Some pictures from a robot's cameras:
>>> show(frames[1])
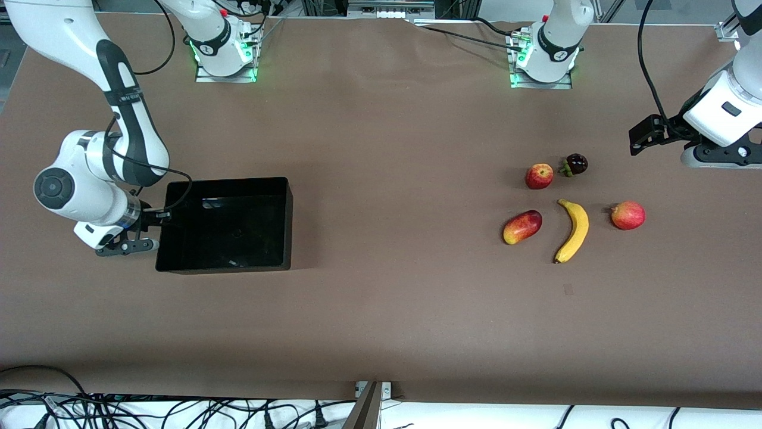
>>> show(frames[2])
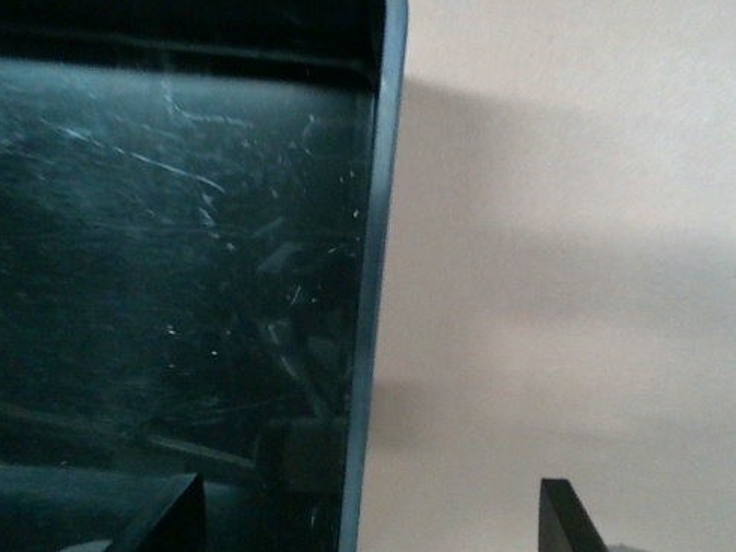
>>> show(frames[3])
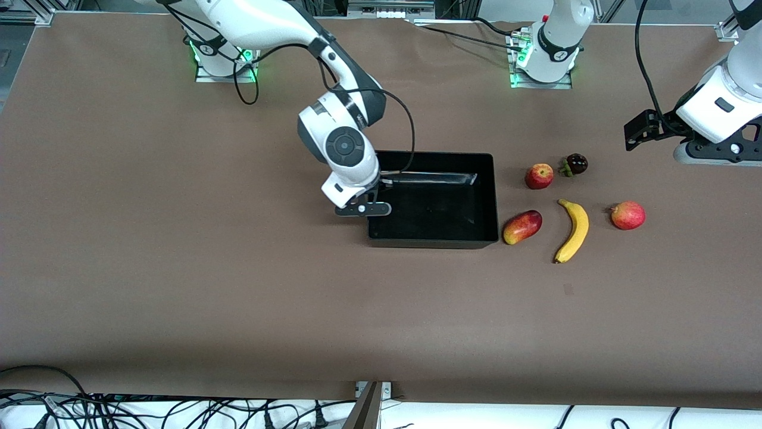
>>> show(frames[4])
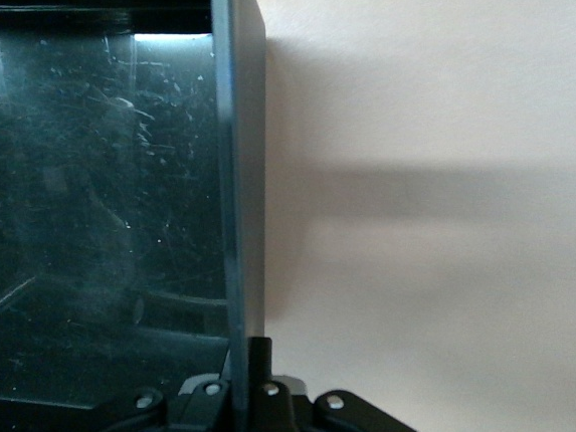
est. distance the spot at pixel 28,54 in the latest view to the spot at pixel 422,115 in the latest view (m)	0.19
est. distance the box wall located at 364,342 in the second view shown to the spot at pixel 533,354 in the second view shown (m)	0.11
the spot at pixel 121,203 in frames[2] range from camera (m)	0.21
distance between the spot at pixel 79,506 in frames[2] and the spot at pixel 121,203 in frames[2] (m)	0.12
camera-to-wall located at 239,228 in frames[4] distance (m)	0.09
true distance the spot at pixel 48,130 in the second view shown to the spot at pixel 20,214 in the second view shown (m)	0.03
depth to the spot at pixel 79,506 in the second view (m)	0.24
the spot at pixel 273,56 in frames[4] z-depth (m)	0.20
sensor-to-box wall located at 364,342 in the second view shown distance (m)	0.12
